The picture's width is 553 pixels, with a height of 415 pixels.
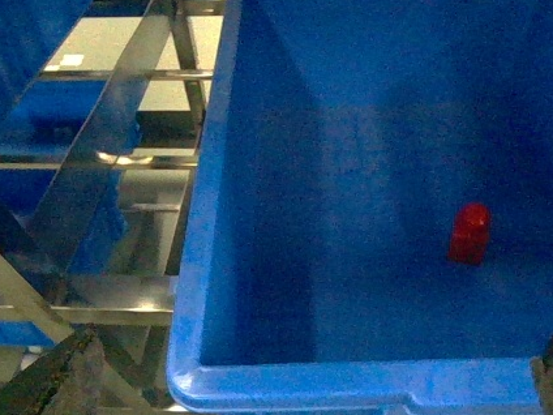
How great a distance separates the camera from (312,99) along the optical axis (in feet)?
2.238

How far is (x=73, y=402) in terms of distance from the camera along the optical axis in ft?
0.274

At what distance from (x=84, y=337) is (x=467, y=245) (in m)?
0.441

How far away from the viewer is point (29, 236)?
0.455 m

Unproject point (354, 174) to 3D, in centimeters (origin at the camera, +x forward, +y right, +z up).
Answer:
(60.4, 9.0, 3.8)

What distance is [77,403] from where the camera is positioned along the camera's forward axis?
0.085 m

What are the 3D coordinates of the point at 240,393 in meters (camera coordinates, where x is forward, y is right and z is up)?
(0.245, -0.017, -0.089)

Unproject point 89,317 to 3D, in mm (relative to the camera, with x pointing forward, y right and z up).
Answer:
(514, -186, -110)

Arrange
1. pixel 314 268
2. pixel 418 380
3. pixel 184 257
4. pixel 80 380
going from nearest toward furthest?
1. pixel 80 380
2. pixel 418 380
3. pixel 184 257
4. pixel 314 268

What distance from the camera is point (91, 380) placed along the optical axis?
9.1 centimetres

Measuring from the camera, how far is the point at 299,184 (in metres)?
0.593

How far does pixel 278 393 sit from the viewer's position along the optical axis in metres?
0.244

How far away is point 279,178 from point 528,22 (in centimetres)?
33.8

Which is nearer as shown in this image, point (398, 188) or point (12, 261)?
point (12, 261)

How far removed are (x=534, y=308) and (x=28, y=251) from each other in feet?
1.477

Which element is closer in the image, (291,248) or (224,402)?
(224,402)

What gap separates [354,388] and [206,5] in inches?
37.28

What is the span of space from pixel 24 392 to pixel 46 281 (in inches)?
17.71

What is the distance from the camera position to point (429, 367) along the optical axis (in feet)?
0.815

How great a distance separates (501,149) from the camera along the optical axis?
619 mm

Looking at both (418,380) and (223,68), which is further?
(223,68)

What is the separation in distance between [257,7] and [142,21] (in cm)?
29.3

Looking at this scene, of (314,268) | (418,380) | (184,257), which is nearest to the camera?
(418,380)
